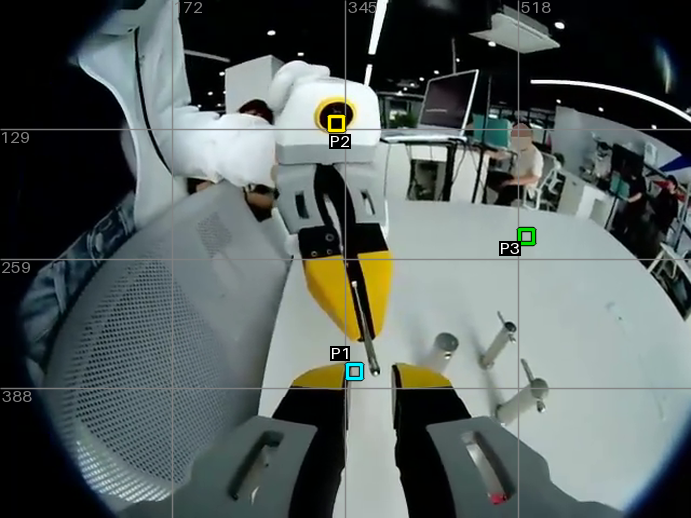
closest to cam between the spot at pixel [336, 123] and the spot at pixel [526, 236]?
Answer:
the spot at pixel [336, 123]
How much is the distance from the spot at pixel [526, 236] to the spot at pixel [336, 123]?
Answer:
0.52 m
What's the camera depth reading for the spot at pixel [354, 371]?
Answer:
0.21 m
